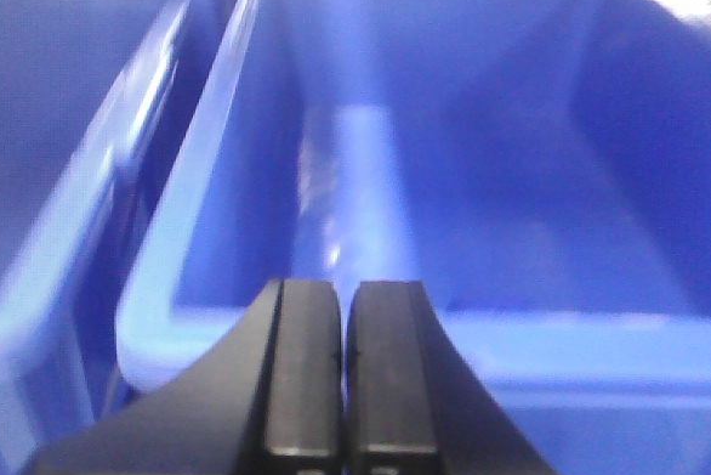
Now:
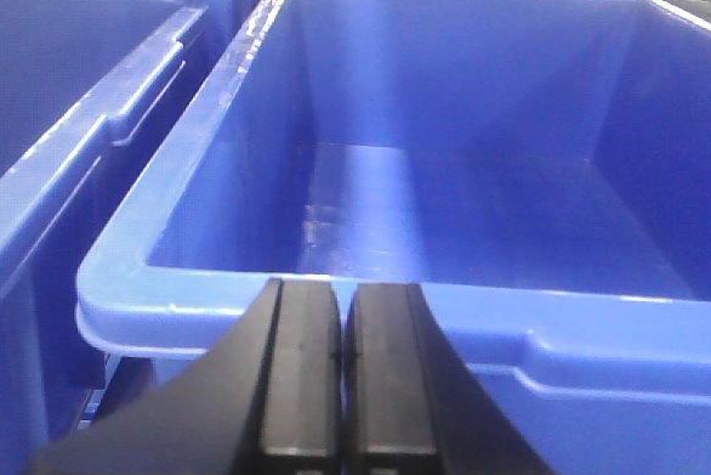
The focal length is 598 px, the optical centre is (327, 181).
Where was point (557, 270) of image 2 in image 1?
[531, 227]
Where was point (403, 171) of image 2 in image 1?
[389, 134]
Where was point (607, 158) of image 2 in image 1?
[581, 111]
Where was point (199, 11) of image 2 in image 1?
[185, 1]
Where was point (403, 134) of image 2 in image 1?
[387, 96]
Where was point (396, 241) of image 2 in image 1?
[383, 207]
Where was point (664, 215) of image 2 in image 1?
[630, 169]
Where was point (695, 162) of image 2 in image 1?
[658, 121]
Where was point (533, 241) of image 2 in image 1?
[510, 199]
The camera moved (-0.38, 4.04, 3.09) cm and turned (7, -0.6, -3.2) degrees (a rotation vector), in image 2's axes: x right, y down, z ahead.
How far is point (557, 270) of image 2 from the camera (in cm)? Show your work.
Same point in image 1: (531, 227)
Lens distortion: small
With the camera's turn undone = (531, 227) rotated by (-7, 0.6, 3.2) degrees = (537, 314)
Parallax in y = 314 - 270 = 44 px
Pixels from centre = 314 - 181 = 133 px
Depth = (focal length * move down - pixels from centre * move ahead) / parallax = (598 * 4.04 - 133 * 3.09) / 44 = (2415.92 - 410.97) / 44 = 2004.95 / 44 = 45.6 cm
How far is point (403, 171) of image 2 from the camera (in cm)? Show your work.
Same point in image 1: (389, 134)
Lens distortion: small
With the camera's turn undone = (389, 134) rotated by (-7, 0.6, 3.2) degrees = (396, 211)
Parallax in y = 211 - 171 = 40 px
Pixels from centre = 211 - 181 = 30 px
Depth = (focal length * move down - pixels from centre * move ahead) / parallax = (598 * 4.04 - 30 * 3.09) / 40 = (2415.92 - 92.7) / 40 = 2323.22 / 40 = 58.1 cm
